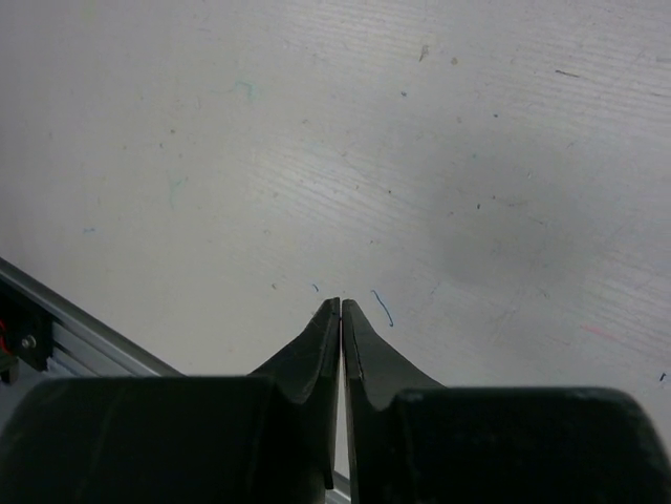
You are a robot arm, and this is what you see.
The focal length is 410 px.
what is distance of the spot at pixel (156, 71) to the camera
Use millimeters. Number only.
265
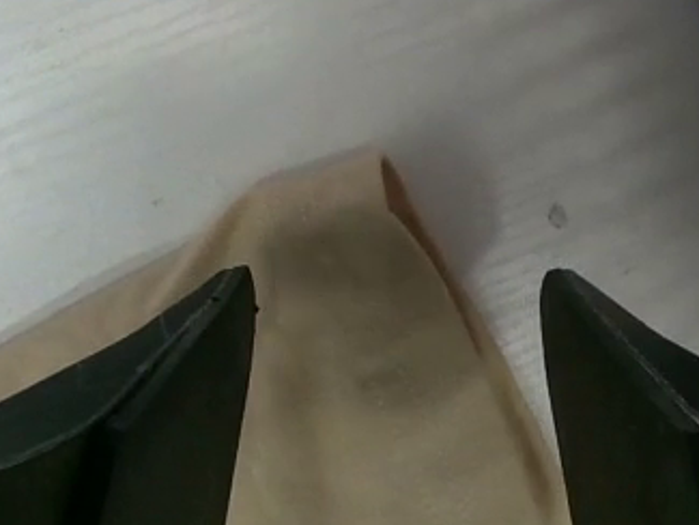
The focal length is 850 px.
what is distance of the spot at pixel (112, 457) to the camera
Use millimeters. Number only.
82
